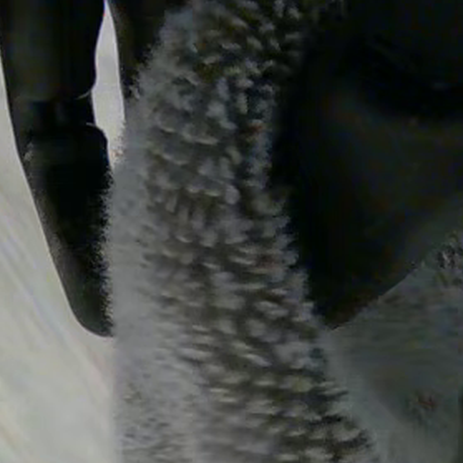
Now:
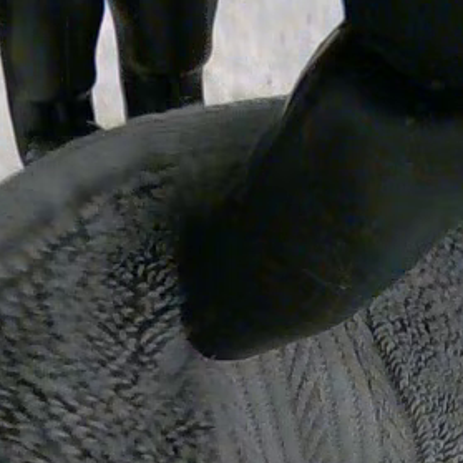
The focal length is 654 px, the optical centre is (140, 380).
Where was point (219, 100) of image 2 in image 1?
hidden
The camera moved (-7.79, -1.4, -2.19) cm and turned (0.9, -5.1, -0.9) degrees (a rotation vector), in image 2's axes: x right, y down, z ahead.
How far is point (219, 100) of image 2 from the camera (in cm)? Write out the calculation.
Match in image 1: hidden, so can't triangulate
Estimated depth ~ 72.7 cm
